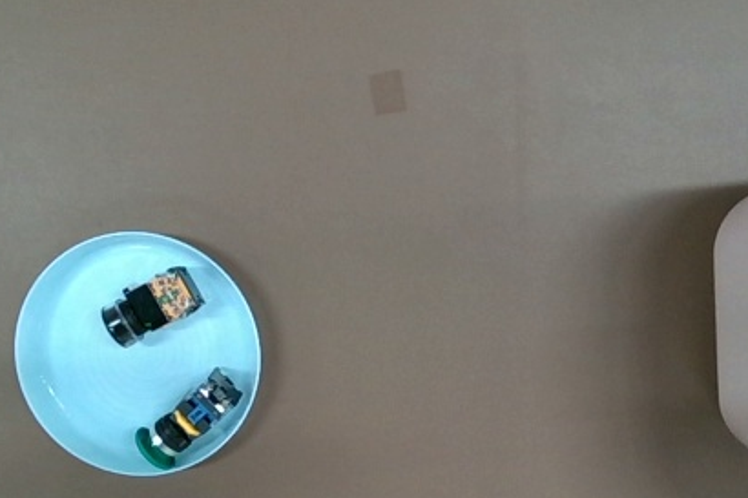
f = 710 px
(1) the blue plate how wide
Solution: The estimated width of the blue plate is 18.8 cm.
(2) what depth is the blue plate at
Solution: The picture puts the blue plate at a depth of 55.2 cm.
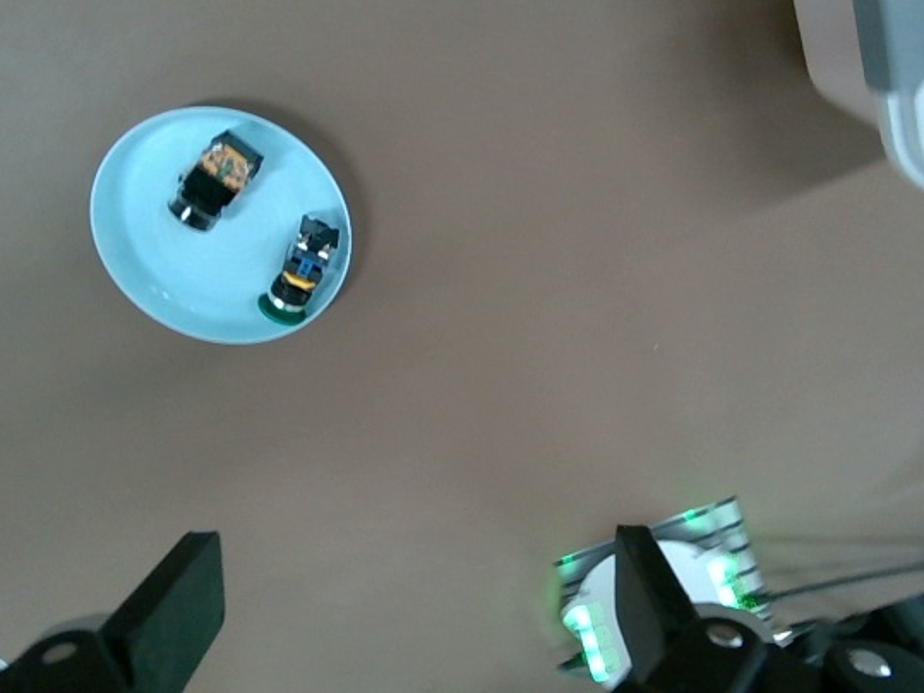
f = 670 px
(3) what depth is the blue plate at
Solution: The picture puts the blue plate at a depth of 52.4 cm.
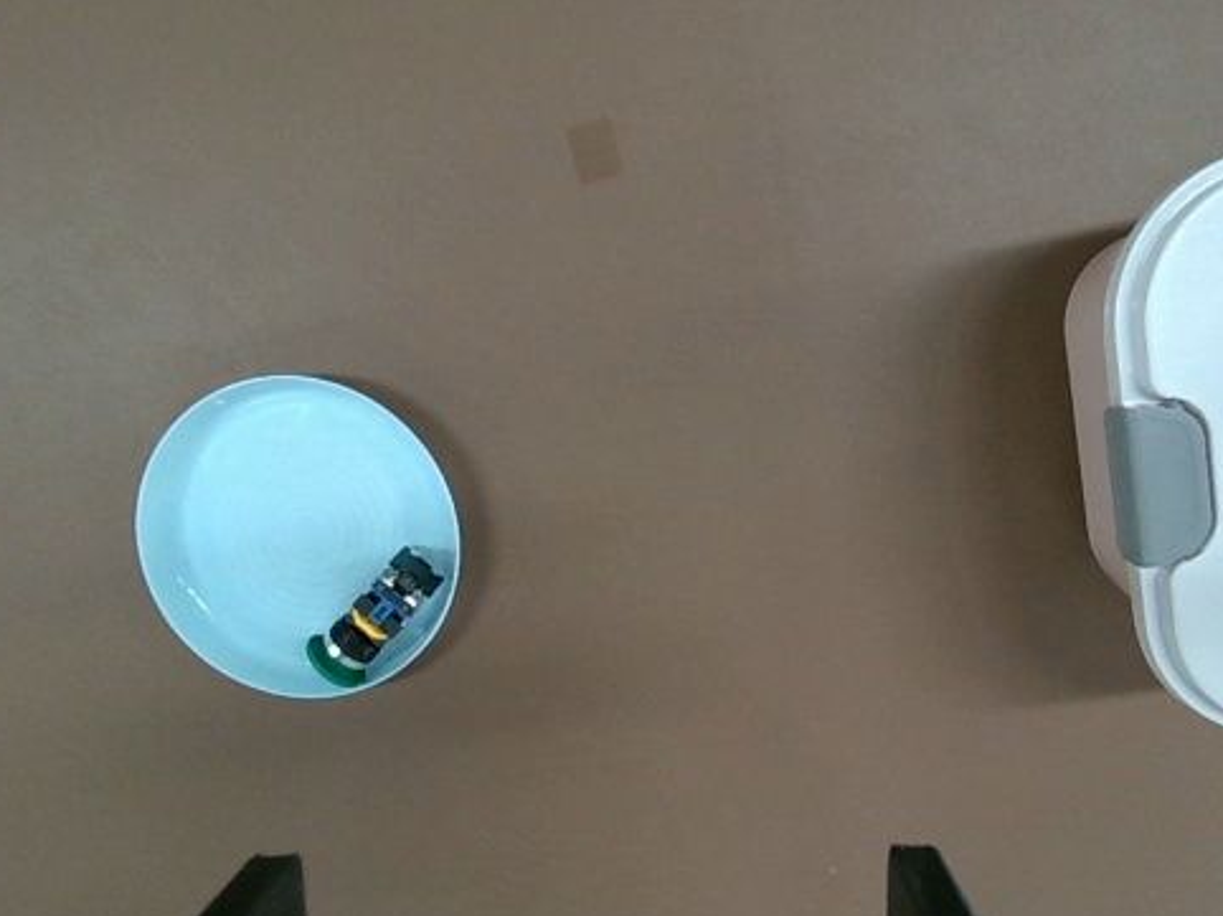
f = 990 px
(4) what depth is the blue plate at
Solution: The picture puts the blue plate at a depth of 56.4 cm.
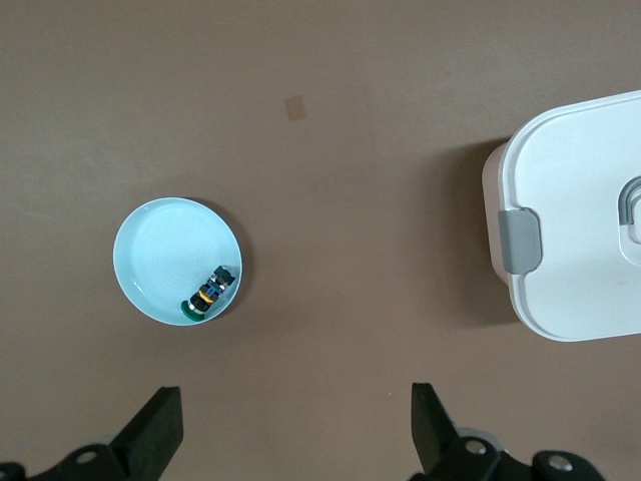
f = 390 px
(5) what depth is the blue plate at
Solution: The picture puts the blue plate at a depth of 56.1 cm.
